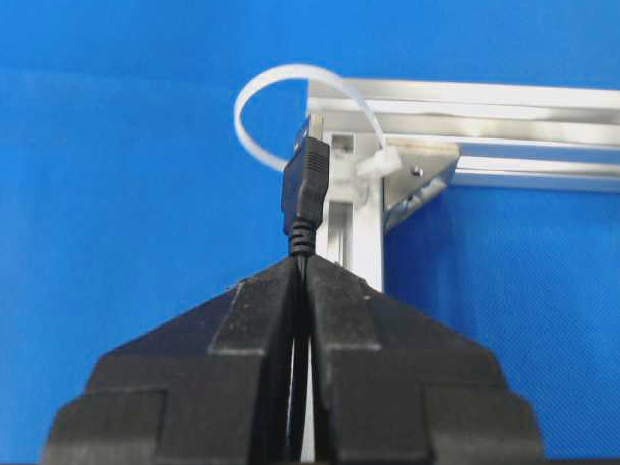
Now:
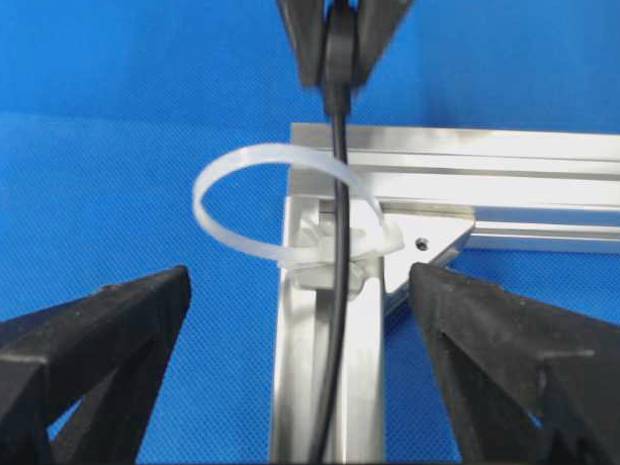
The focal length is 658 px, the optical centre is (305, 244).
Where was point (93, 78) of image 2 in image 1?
[136, 49]
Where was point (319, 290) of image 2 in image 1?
[331, 202]
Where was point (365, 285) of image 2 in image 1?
[369, 199]
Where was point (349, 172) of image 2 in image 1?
[358, 90]
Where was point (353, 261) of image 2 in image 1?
[360, 178]
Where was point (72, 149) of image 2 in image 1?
[119, 105]
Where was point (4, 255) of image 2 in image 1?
[63, 187]
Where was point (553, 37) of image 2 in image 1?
[530, 22]
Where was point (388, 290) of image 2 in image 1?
[389, 206]
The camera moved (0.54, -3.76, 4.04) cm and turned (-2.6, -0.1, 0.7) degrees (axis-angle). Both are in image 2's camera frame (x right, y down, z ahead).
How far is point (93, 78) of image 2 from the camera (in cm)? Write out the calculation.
In image 1: (136, 49)
Lens distortion: small
With the camera's turn undone = (136, 49) rotated by (2.6, 0.1, -0.7) degrees = (132, 18)
Parallax in y = 18 - 78 = -60 px
Pixels from centre = 18 - 244 = -226 px
Depth = (focal length · move down - pixels from centre · move ahead) / parallax = (658 · (-3.76) - (-226) · 4.04) / (-60) = (-2474.08 - (-913.04)) / (-60) = -1561.04 / (-60) = 26.0 cm
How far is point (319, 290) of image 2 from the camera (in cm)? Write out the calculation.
In image 1: (331, 202)
Lens distortion: small
With the camera's turn undone = (331, 202) rotated by (2.6, 0.1, -0.7) degrees = (332, 172)
Parallax in y = 172 - 290 = -118 px
Pixels from centre = 172 - 244 = -72 px
Depth = (focal length · move down - pixels from centre · move ahead) / parallax = (658 · (-3.76) - (-72) · 4.04) / (-118) = (-2474.08 - (-290.88)) / (-118) = -2183.2 / (-118) = 18.5 cm
